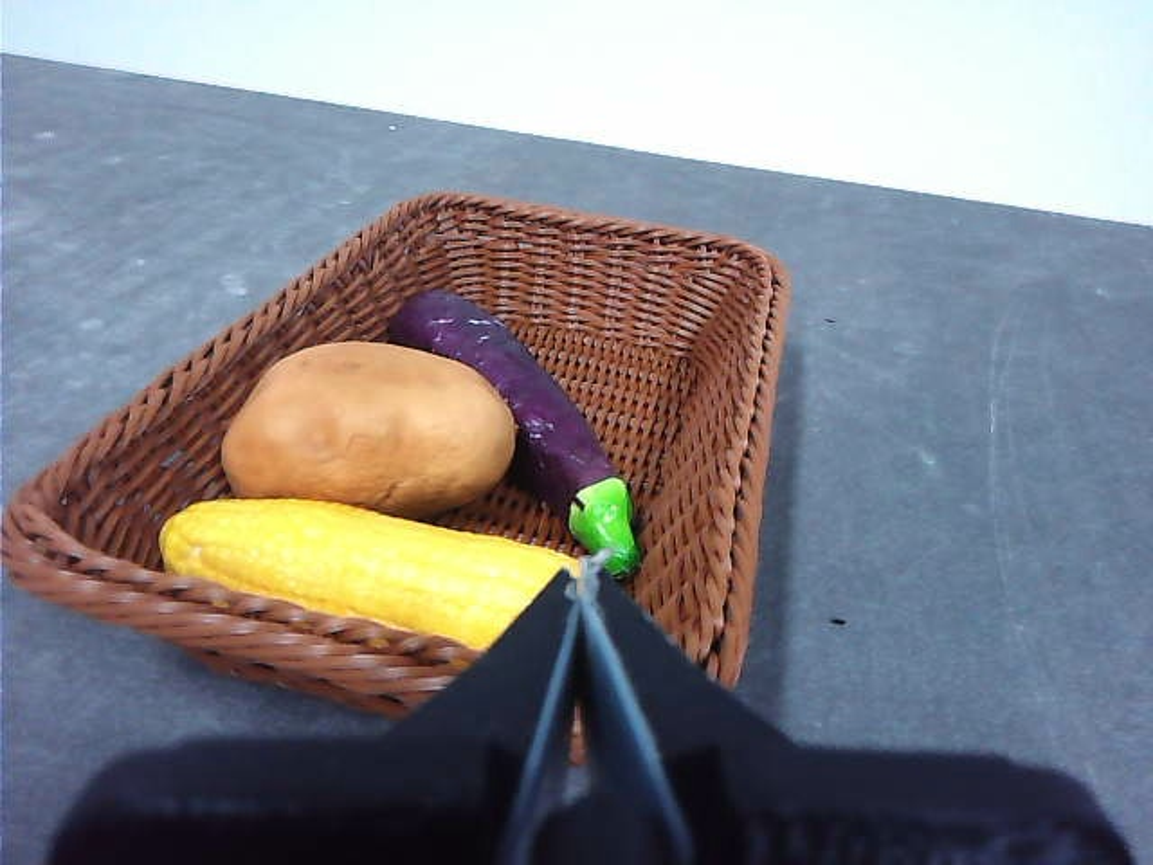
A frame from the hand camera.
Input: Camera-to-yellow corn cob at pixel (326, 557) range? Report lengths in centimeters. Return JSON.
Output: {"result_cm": 22}
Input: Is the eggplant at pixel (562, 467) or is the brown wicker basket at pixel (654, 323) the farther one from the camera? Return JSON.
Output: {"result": "brown wicker basket"}
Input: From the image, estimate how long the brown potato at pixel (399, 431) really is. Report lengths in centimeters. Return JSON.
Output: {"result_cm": 9}
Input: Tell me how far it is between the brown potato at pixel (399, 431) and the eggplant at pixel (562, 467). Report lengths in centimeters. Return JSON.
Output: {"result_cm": 6}
